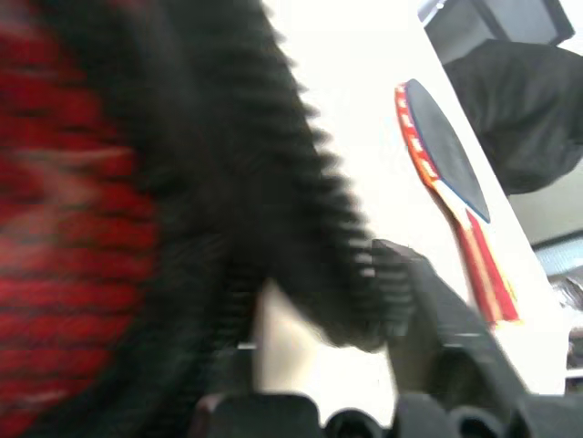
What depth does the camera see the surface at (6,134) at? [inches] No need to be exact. Looks like 3 in.
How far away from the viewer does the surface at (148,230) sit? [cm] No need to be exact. That's 8 cm.
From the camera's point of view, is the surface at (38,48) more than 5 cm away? Yes.
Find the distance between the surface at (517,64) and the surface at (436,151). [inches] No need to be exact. Straight line: 28 in.
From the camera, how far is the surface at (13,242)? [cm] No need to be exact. 8 cm or so.
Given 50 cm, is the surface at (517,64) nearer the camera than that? No.
